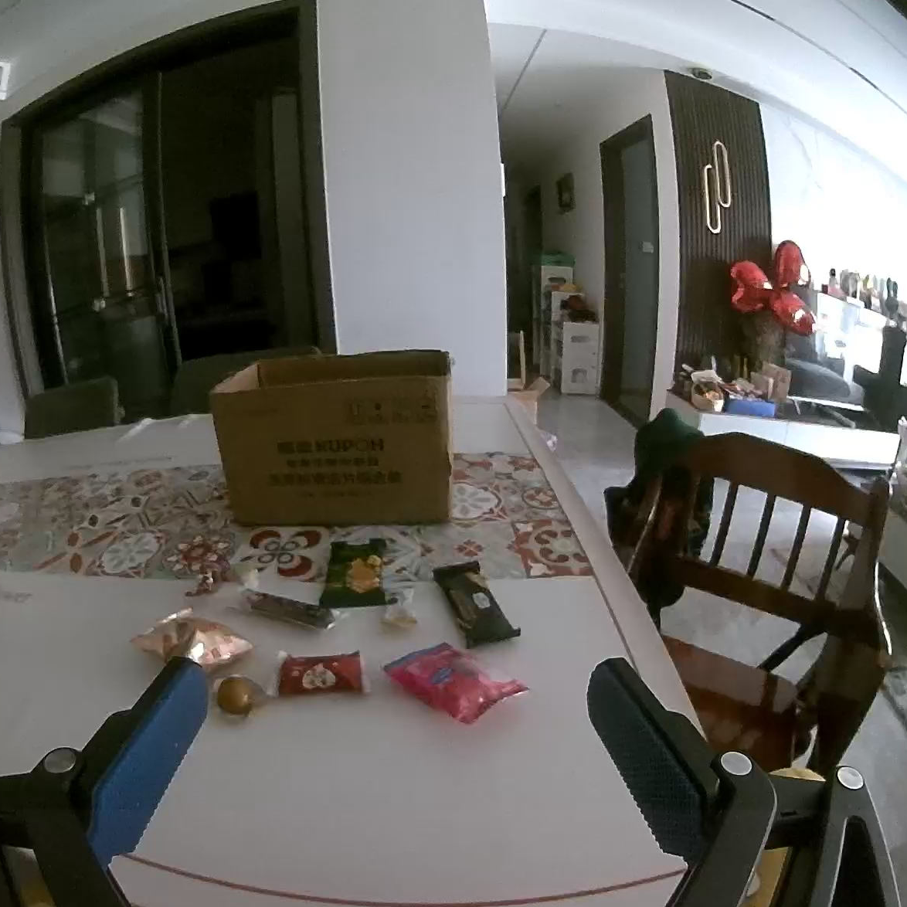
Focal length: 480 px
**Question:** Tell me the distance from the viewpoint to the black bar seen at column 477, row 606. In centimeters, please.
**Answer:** 35.2 cm

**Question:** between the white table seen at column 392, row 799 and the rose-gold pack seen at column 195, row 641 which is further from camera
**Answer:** the rose-gold pack

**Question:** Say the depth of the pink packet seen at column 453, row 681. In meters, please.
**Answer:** 0.270 m

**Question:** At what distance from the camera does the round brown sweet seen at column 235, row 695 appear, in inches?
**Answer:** 11.0 in

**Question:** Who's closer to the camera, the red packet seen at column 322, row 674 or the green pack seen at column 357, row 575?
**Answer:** the red packet

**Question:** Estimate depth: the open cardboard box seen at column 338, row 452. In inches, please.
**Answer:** 17.5 in

